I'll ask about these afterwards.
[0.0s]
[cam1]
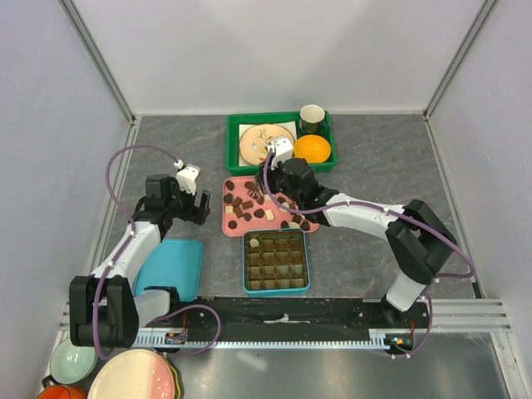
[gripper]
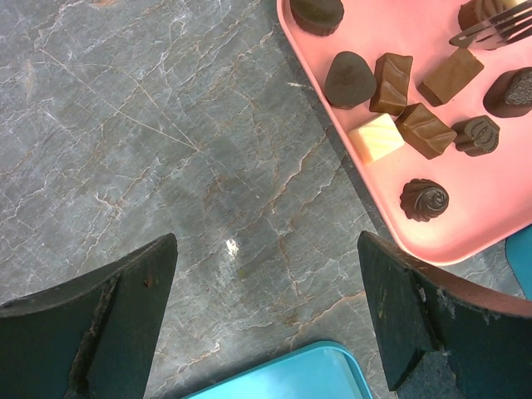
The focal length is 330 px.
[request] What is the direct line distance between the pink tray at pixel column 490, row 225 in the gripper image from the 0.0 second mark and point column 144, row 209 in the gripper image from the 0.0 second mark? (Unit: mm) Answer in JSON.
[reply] {"estimate_mm": 236}
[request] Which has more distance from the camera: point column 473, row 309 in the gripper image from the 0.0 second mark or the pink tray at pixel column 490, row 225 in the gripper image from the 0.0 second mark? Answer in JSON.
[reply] {"estimate": "pink tray at pixel column 490, row 225 in the gripper image from the 0.0 second mark"}
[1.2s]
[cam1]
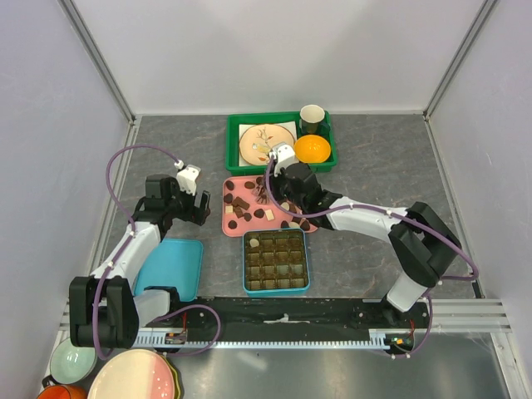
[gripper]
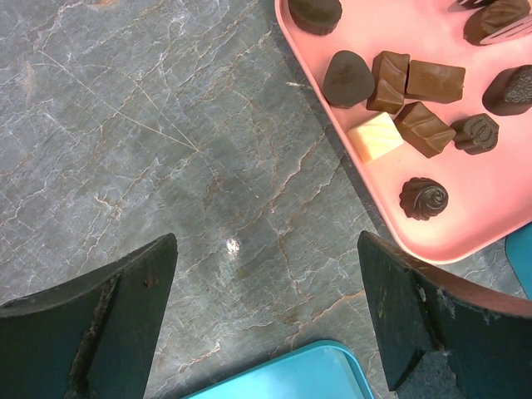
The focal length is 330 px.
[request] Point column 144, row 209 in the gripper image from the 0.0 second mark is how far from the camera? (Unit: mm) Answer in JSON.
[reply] {"estimate_mm": 221}
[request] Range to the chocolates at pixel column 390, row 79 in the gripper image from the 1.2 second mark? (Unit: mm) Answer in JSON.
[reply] {"estimate_mm": 203}
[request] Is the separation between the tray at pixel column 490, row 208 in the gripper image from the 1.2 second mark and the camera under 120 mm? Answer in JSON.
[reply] {"estimate": false}
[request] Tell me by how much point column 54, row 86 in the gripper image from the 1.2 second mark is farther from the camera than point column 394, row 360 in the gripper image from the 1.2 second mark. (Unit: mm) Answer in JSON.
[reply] {"estimate_mm": 112}
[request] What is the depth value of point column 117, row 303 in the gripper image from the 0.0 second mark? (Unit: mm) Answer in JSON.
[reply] {"estimate_mm": 92}
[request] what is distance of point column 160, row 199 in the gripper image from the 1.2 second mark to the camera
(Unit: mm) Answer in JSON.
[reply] {"estimate_mm": 222}
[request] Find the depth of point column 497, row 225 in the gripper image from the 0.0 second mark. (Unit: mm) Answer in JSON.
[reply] {"estimate_mm": 218}
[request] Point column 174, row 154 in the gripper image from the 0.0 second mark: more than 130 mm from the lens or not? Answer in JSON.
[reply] {"estimate": true}
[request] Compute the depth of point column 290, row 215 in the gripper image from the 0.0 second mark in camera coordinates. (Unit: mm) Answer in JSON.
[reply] {"estimate_mm": 222}
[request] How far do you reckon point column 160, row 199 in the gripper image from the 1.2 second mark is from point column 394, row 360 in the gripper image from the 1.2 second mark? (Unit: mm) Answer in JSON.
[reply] {"estimate_mm": 171}
